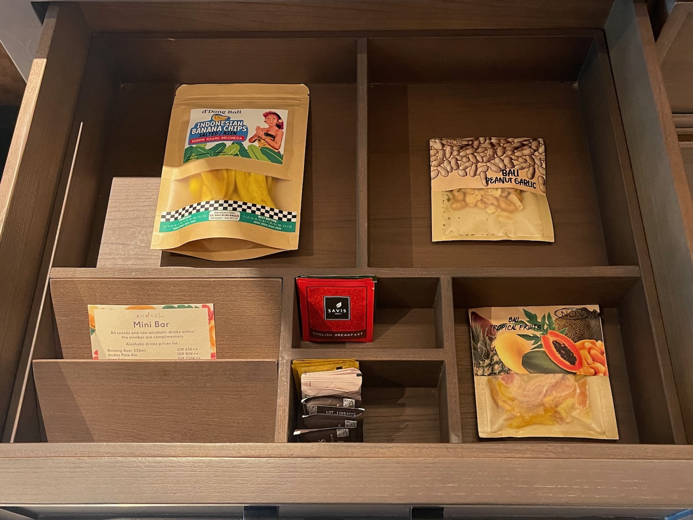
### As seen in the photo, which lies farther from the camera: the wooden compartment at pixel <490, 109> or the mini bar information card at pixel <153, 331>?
The wooden compartment, it's more distant.

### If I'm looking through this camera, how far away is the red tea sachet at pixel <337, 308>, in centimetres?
It's roughly 79.9 cm from the lens.

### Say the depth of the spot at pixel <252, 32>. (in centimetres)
It's about 88.8 cm away.

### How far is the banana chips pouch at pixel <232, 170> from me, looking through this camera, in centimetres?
Looks like 86.1 cm.

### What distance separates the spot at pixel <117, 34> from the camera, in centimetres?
Somewhere near 89.4 cm.

